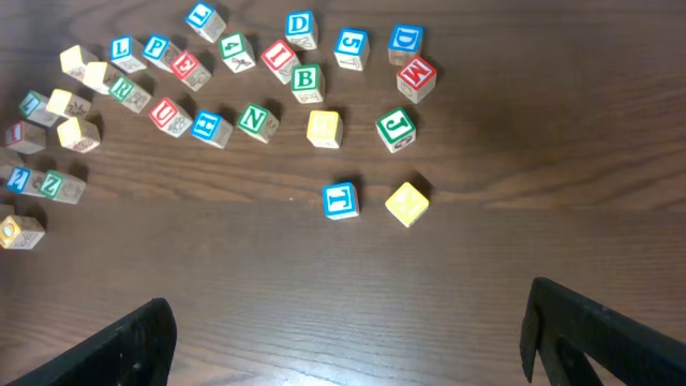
How far forward along the approach axis does the green block at x=306, y=73 sit relative to the gripper's fingertips? Answer: 32.2 centimeters
Is the arm lined up on the blue block at x=339, y=194, give or take 3.6 centimeters? Yes or no? Answer: No
Estimate the left/right move needed to align the gripper with the green block at x=306, y=73. Answer: 3.9 centimeters left
How far ahead, along the approach direction, is the blue block at x=339, y=194 from the gripper fingers? Answer: 23.7 centimeters
What advance is still needed to bring the fingertips level with the yellow cube at x=405, y=204? Answer: 22.1 centimeters
